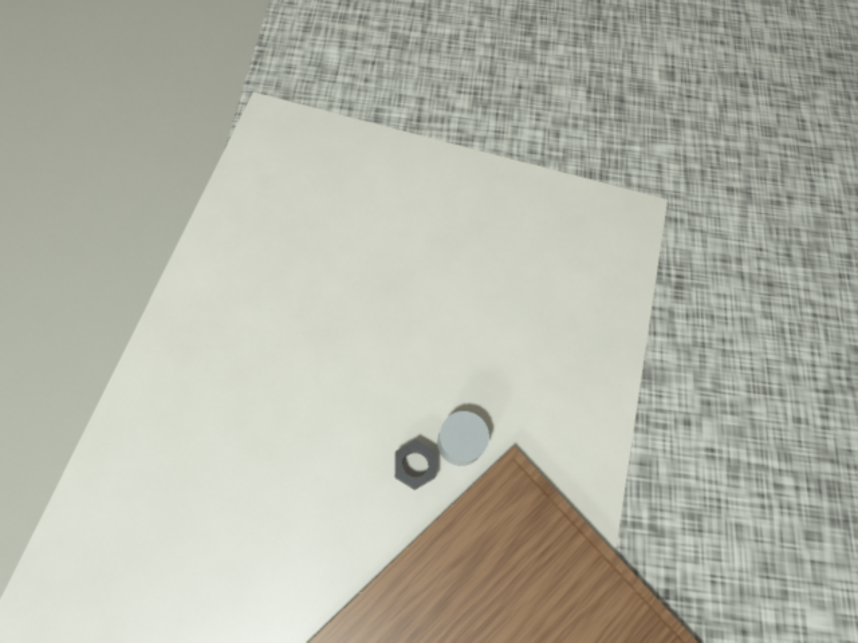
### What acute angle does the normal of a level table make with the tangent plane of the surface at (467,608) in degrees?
90 degrees.

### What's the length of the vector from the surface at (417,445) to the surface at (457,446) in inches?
1.3 inches.

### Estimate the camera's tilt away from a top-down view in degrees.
21 degrees.

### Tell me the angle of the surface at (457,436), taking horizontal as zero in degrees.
0 degrees.

